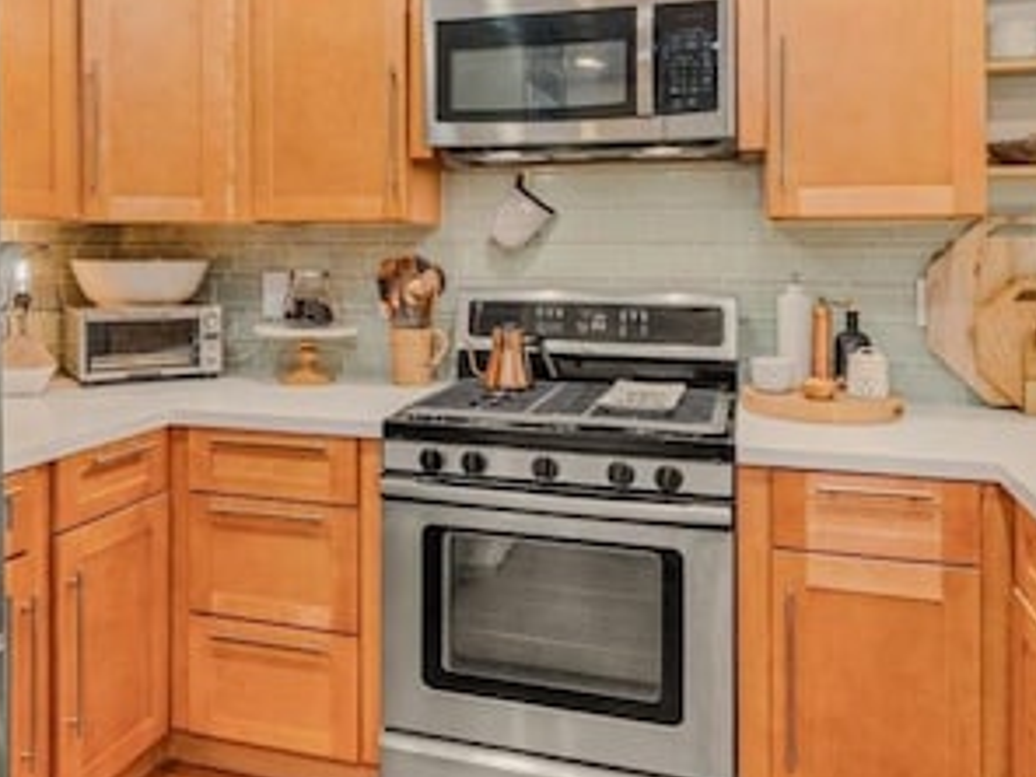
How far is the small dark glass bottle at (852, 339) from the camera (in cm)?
255.6
